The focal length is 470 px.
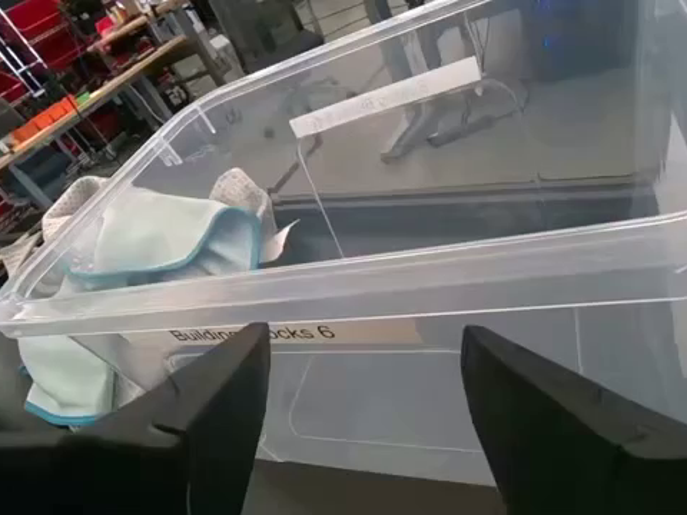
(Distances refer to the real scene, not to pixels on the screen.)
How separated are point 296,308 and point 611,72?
0.198 meters

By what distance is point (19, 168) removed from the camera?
2.893 metres

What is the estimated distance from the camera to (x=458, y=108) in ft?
0.799

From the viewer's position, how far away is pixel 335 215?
0.320m

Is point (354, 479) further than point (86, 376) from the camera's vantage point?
No

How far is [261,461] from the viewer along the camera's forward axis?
24.8cm

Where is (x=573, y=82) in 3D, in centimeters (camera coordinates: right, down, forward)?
(11.2, -8.6, 22.9)

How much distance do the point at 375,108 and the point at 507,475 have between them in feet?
0.685

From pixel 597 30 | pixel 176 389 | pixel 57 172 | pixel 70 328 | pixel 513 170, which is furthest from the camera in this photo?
pixel 57 172

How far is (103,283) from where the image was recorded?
0.723 ft

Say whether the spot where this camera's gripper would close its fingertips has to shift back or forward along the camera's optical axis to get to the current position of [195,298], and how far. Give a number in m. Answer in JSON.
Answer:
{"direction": "forward", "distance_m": 0.036}

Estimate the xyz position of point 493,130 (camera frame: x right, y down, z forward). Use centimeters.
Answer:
(8.1, -6.8, 25.3)

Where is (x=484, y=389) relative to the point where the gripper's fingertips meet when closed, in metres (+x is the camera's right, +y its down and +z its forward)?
(0.022, 0.007, -0.016)

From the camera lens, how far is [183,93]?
3.948 m

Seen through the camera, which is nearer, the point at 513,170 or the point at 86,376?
the point at 513,170

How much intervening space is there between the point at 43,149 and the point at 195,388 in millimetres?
3846

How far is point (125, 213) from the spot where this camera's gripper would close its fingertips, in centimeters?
18.3

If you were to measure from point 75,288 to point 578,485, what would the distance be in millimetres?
218

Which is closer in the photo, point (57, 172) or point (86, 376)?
point (86, 376)

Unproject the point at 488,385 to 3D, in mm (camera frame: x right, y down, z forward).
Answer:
(29, 25, 92)

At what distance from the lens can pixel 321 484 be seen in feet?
0.734

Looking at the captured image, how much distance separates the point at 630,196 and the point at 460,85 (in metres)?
0.127

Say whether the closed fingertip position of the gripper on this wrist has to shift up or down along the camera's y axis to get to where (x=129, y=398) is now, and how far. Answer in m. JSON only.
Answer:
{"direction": "down", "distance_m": 0.083}

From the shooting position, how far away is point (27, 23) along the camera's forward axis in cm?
325.3

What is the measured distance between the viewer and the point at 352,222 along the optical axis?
1.055 feet

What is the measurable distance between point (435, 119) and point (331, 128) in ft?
0.206

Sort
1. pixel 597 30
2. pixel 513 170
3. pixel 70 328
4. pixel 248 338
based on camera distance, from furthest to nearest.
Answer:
1. pixel 513 170
2. pixel 597 30
3. pixel 70 328
4. pixel 248 338
